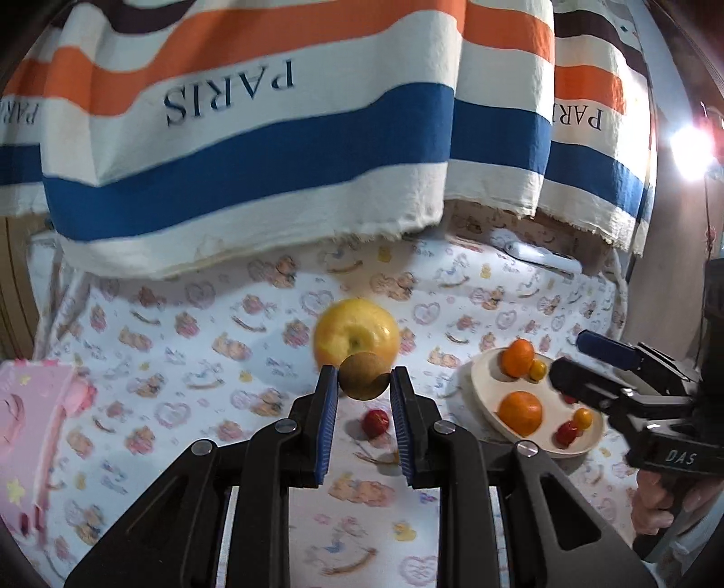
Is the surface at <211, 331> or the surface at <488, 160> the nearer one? The surface at <488, 160>.
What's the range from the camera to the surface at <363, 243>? 28.7 centimetres.
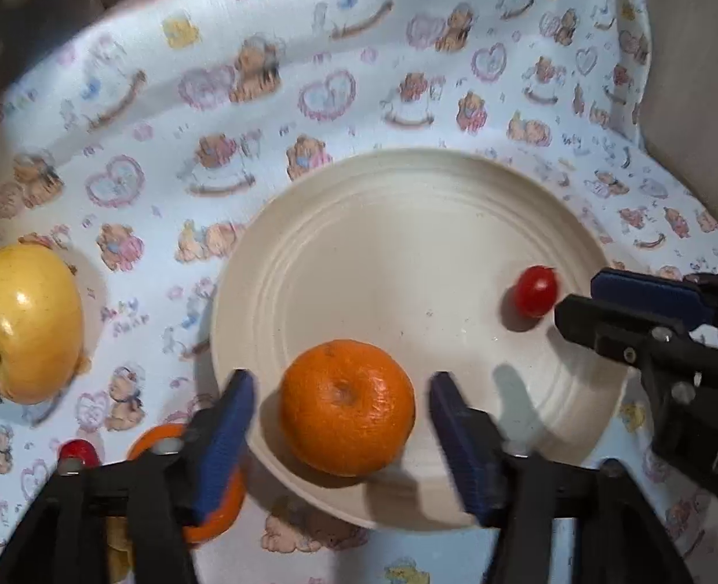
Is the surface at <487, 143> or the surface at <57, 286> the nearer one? The surface at <57, 286>.
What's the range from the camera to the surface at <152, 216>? 18.6 centimetres.
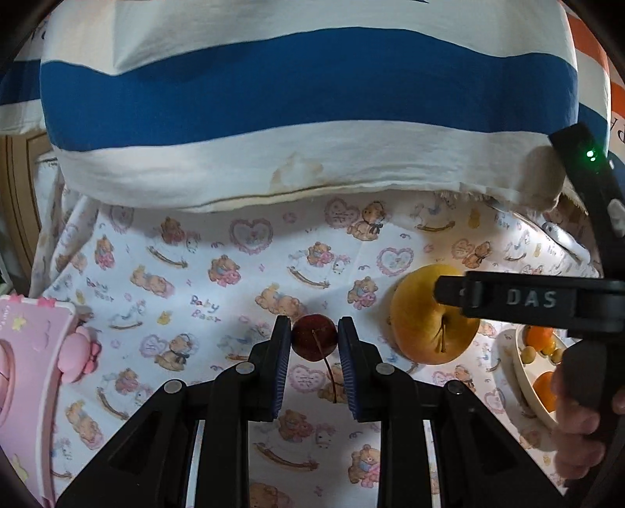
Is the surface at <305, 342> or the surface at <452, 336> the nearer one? The surface at <305, 342>.
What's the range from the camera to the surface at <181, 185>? 11.3 centimetres.
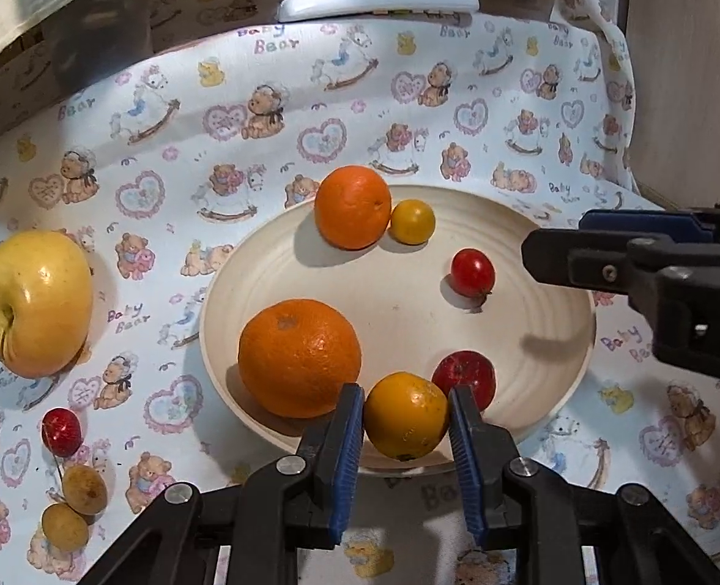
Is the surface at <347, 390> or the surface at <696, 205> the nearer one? The surface at <347, 390>.
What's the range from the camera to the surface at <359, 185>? 21.2 centimetres.
